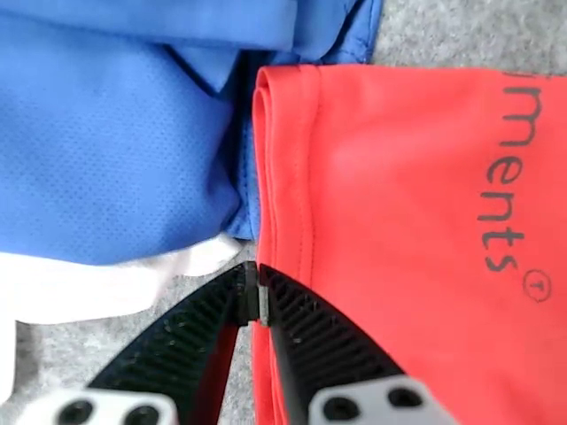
1. Determine whether the blue shirt at (115, 151) is positioned at a distance of less than 200 millimetres from the camera.
yes
2. Of the surface at (394, 260) and the surface at (276, 115), which is a longer way from the camera?
the surface at (394, 260)
3. Depth of the surface at (327, 76) from the viewer?
121 millimetres
4. Quick check: how far is the blue shirt at (115, 151) from the surface at (394, 260)?
98 millimetres
5. Compare the depth of the surface at (234, 131) and the surface at (446, 381); which is closer to the camera?
the surface at (234, 131)
6. What's the 3D distance the surface at (327, 76) to the surface at (524, 189)?
83 millimetres
7. Checking: how far is the surface at (384, 131) from my camera right now?
131 millimetres
8. Determine whether the surface at (524, 189) is located at a distance greater than 300 millimetres from the camera.
no
